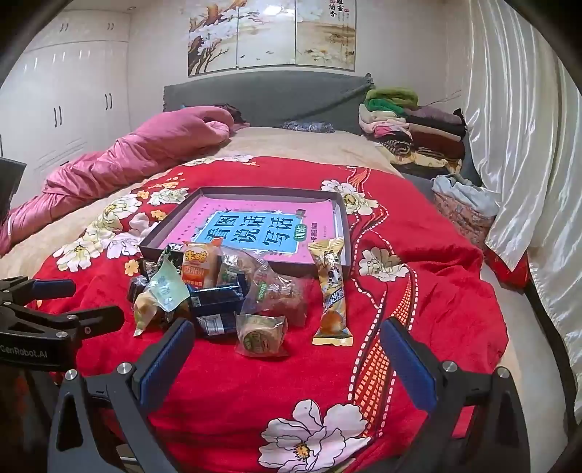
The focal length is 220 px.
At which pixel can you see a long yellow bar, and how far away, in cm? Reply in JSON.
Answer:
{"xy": [330, 291], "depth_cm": 22.0}

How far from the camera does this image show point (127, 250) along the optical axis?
0.952 feet

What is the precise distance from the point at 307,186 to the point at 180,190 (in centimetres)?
31.1

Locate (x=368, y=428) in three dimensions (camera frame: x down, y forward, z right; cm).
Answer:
(15.7, 14.7, 7.2)

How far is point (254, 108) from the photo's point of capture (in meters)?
1.817

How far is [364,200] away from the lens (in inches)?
18.32

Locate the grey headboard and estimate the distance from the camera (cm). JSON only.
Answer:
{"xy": [262, 94], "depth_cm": 175.1}

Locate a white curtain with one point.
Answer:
[520,145]

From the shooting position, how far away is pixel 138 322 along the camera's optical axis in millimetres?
203

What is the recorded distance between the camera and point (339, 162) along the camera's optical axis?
78.9 centimetres

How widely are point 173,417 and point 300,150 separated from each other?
1.018 metres

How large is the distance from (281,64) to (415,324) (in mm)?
2485

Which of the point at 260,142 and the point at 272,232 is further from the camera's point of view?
the point at 260,142

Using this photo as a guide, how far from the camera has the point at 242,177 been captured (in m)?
0.576

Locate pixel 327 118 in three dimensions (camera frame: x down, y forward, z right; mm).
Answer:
(-1268, 1783, 363)

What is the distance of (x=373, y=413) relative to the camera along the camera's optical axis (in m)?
0.154

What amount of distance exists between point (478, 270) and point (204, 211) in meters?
0.531

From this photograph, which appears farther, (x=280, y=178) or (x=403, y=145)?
(x=403, y=145)

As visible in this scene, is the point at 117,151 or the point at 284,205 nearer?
the point at 284,205

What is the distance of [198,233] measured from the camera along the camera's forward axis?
362 millimetres
